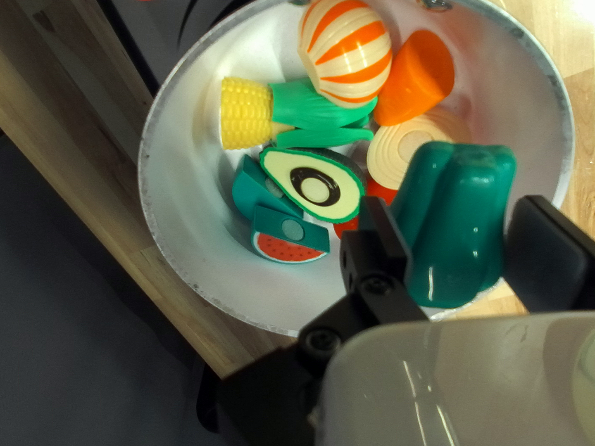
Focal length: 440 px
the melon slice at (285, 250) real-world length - 0.05 m
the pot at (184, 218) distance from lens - 0.24 m
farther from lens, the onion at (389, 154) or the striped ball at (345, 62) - the onion
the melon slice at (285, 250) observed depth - 0.28 m
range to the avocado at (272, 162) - 0.25 m
